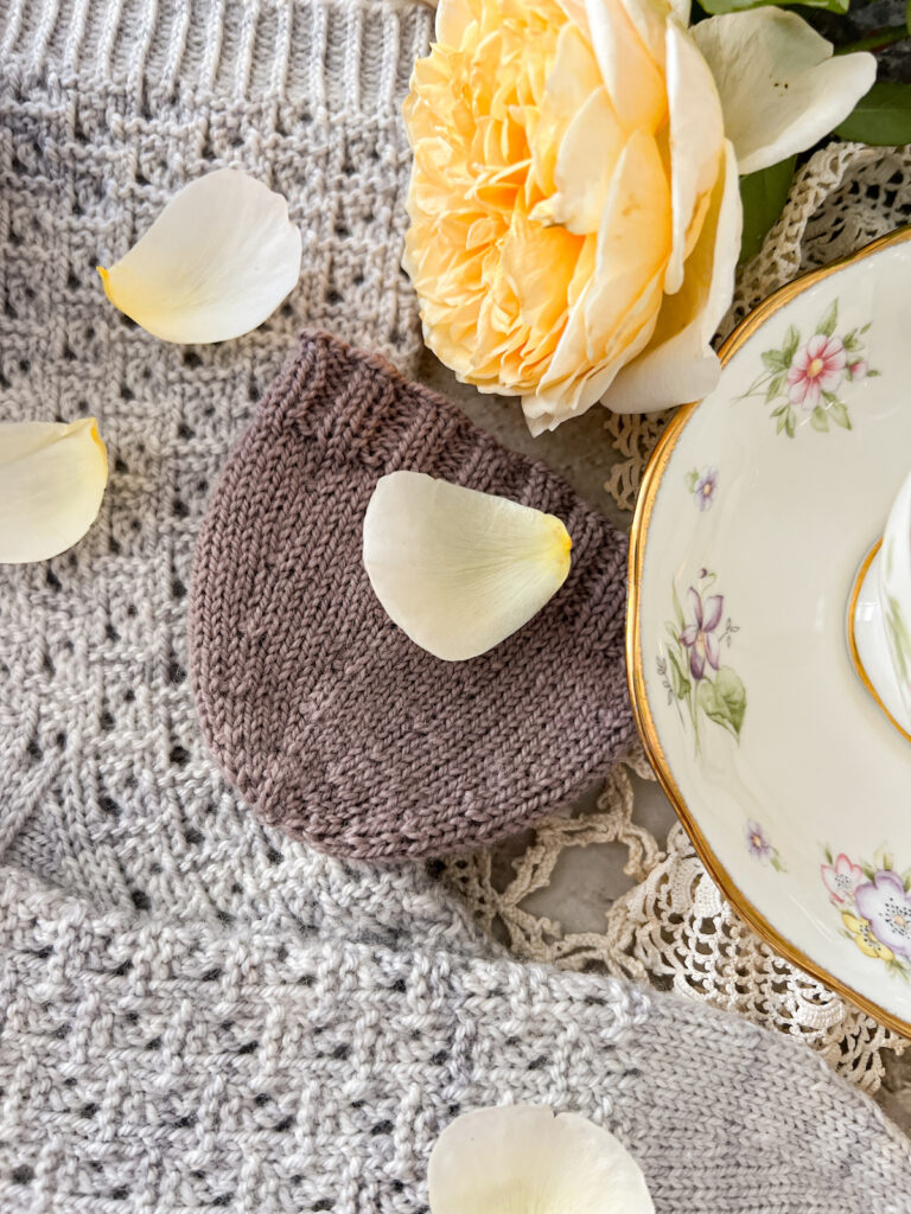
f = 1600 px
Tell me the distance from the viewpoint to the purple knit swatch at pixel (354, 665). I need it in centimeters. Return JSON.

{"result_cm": 28.2}

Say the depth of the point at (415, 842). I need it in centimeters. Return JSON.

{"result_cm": 27.8}

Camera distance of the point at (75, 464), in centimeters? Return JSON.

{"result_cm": 28.4}

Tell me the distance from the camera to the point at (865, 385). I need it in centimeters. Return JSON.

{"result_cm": 26.1}

